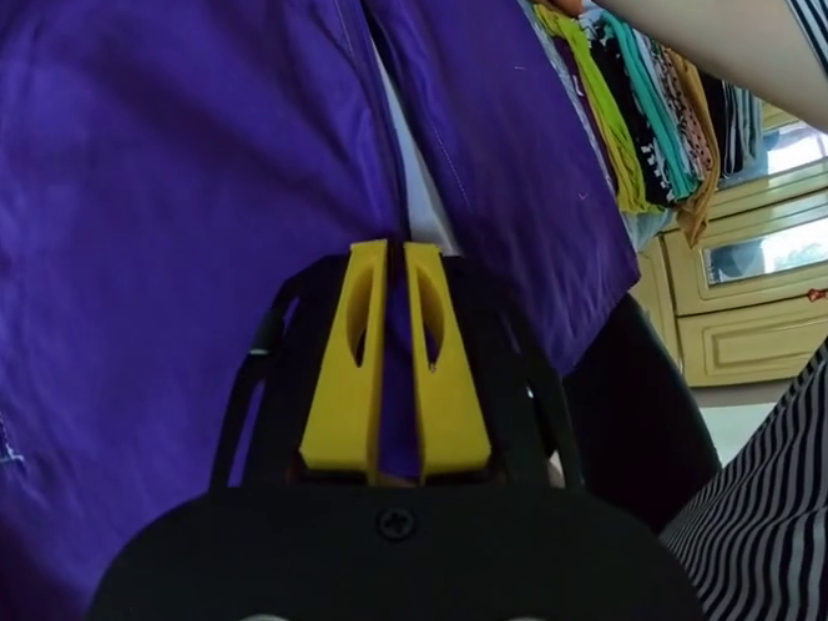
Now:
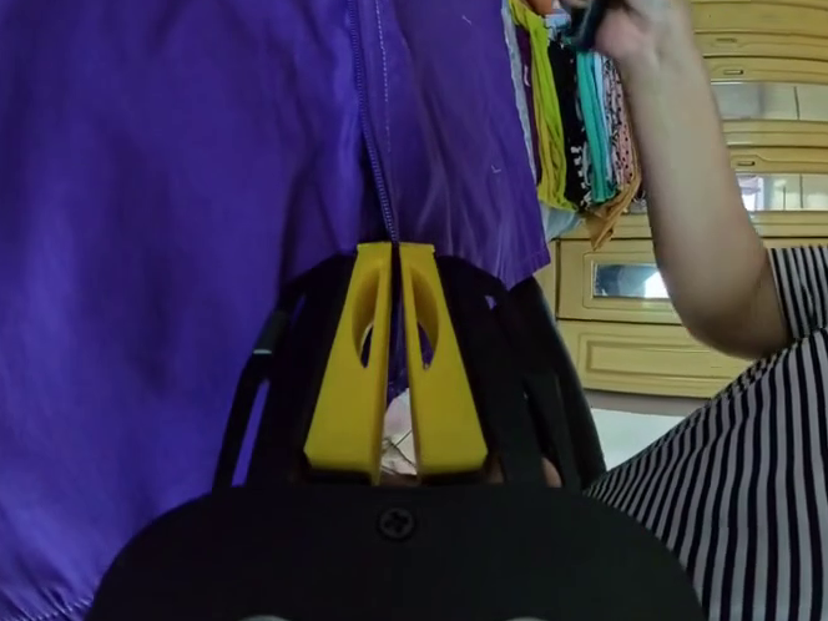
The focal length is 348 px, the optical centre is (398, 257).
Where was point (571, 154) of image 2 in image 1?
[643, 154]
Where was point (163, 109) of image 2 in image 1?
[220, 272]
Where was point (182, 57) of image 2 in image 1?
[224, 222]
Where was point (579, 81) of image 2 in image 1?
[630, 74]
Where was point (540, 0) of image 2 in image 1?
[568, 3]
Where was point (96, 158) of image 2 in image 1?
[178, 326]
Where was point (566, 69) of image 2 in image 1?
[614, 65]
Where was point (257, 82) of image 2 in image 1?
[294, 220]
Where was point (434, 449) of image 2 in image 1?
on the gripper
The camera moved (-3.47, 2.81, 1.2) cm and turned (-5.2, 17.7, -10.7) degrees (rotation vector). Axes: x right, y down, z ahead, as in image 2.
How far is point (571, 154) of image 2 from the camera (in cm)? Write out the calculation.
Match in image 1: (643, 154)
Lens distortion: too large to triangulate
Depth: about 55.6 cm
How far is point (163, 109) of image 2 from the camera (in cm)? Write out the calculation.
Match in image 1: (220, 272)
Lens distortion: too large to triangulate
Depth: about 9.9 cm
